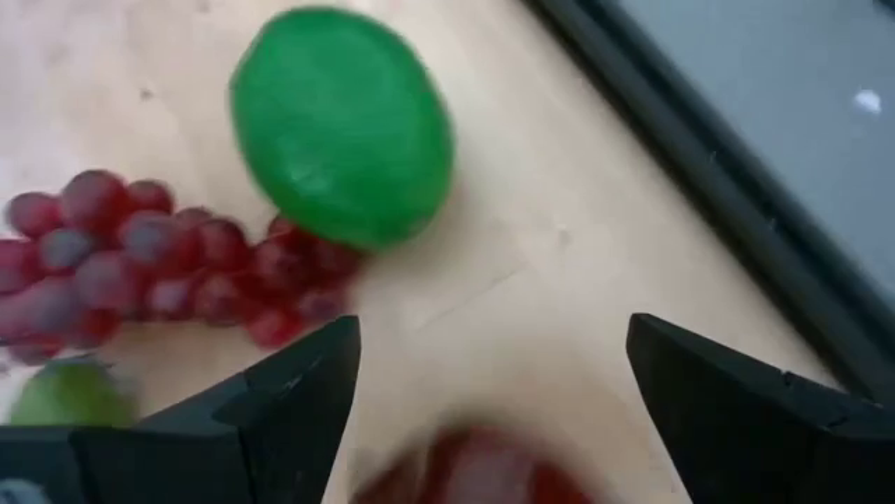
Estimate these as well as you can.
[request] Would a move to the left bring the gripper in line with the dark red fruit at pixel (32, 209)?
[reply] Yes.
[request] What's the remaining forward stroke to the dark red fruit at pixel (32, 209) in metres?
[reply] About 0.05 m.
